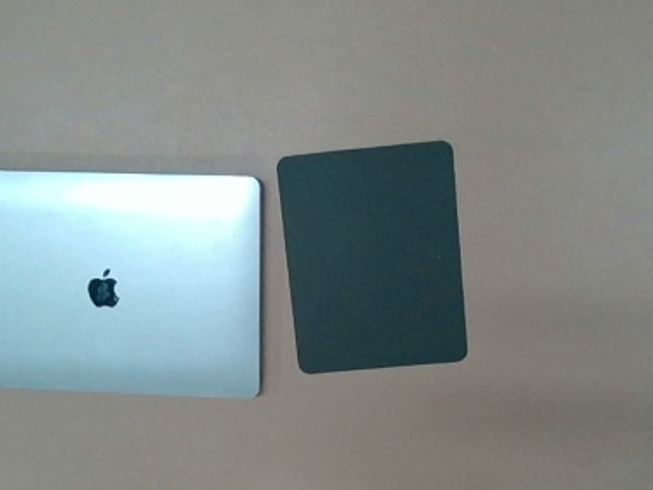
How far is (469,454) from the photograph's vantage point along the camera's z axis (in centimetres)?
63.0

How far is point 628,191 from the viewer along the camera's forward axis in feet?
1.996

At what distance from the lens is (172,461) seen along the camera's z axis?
2.146 feet

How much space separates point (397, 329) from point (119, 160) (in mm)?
305

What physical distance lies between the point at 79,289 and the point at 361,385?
0.933ft

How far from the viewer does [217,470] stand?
0.651m

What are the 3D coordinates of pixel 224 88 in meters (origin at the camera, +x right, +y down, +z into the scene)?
(-0.092, -0.141, 0.633)

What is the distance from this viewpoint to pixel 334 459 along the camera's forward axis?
641mm

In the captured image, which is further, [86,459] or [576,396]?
[86,459]

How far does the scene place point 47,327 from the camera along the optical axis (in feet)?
2.136

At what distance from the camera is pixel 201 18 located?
2.074 ft

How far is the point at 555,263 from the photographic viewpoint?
616 millimetres

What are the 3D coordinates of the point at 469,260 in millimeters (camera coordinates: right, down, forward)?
(135, 15, 622)

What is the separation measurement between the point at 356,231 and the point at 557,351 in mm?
224

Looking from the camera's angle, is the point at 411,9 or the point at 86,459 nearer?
the point at 411,9

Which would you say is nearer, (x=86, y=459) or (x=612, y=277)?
(x=612, y=277)

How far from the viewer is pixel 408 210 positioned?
62.4 cm

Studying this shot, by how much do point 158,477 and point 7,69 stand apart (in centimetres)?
41.3

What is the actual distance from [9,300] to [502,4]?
1.759 feet

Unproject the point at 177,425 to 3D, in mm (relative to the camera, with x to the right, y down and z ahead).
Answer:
(-146, 179, 652)

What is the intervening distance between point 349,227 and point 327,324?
0.094m
